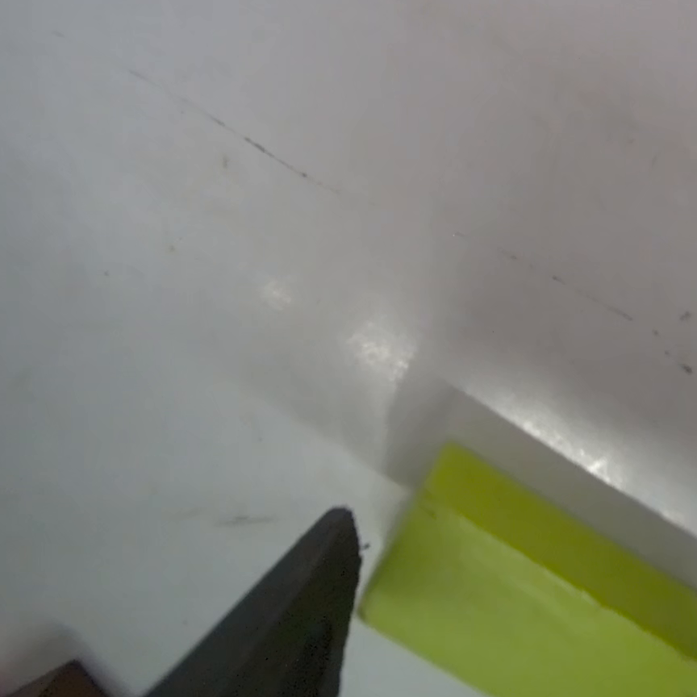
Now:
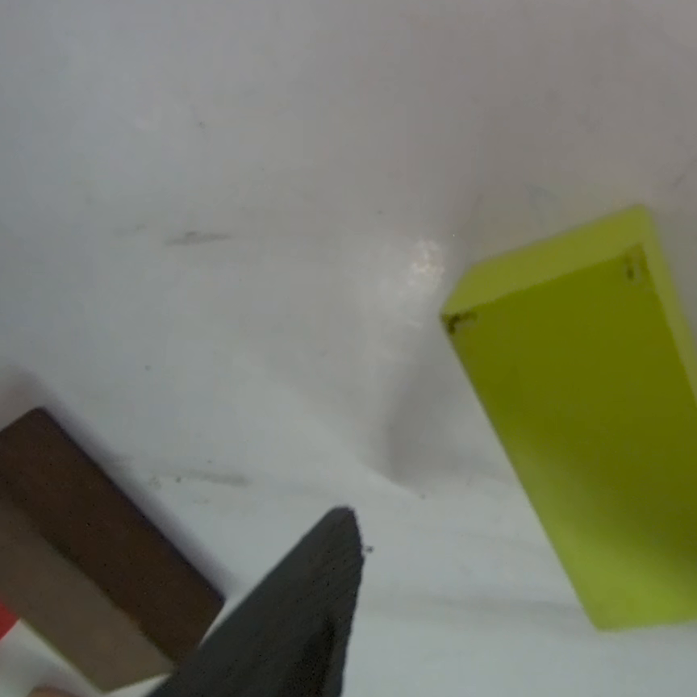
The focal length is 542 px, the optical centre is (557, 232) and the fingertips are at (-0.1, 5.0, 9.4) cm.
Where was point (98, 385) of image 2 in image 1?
[134, 638]
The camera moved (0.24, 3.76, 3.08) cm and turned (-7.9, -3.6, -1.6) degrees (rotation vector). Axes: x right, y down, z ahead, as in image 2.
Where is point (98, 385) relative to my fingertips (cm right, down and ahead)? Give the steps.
Same point in image 1: (134, 638)
Lens distortion: small, but non-square pixels can throw off triangulation
Depth ≈ 11.1 cm
Right of the camera ≈ -9.4 cm
Down from the camera ≈ 2.9 cm
From the fingertips = (right, down, depth) - fingertips = (-9.4, 2.9, 11.1) - (-0.1, 5.0, 9.4) = (-9.3, -2.1, 1.7) cm
Would the fingertips close on that exact spot? no
